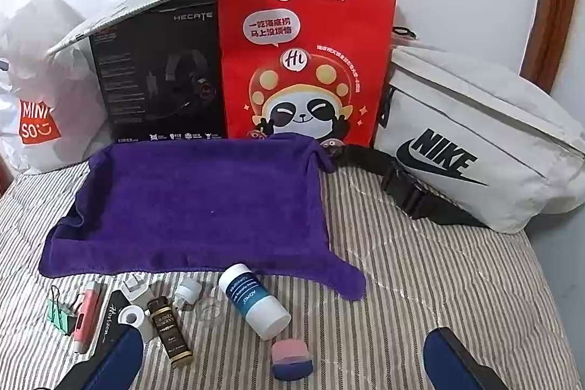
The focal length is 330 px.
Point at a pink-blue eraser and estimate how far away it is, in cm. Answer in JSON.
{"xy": [291, 360], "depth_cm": 27.7}
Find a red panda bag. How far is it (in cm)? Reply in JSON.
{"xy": [304, 62], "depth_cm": 40.4}
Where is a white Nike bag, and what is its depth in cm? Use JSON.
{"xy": [481, 142], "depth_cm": 36.0}
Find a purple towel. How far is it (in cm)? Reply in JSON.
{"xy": [197, 207], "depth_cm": 42.3}
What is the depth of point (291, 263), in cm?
34.4
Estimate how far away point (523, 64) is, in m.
0.448
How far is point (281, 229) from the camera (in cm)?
39.8
